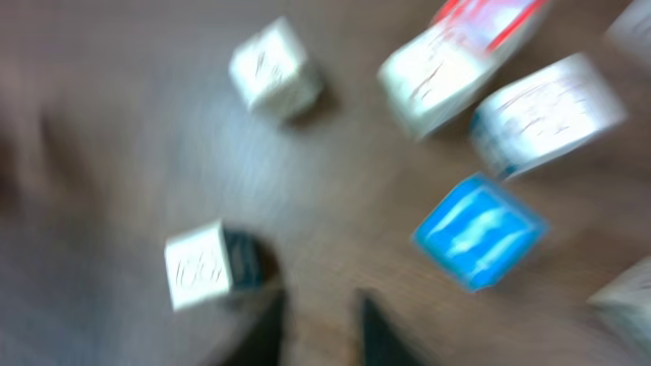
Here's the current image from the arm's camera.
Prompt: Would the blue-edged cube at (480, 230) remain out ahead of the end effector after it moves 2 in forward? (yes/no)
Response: no

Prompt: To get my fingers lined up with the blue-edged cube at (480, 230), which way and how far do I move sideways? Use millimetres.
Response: right: 56

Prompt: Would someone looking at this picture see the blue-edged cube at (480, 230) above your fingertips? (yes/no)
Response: yes

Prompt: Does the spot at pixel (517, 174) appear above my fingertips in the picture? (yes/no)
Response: yes

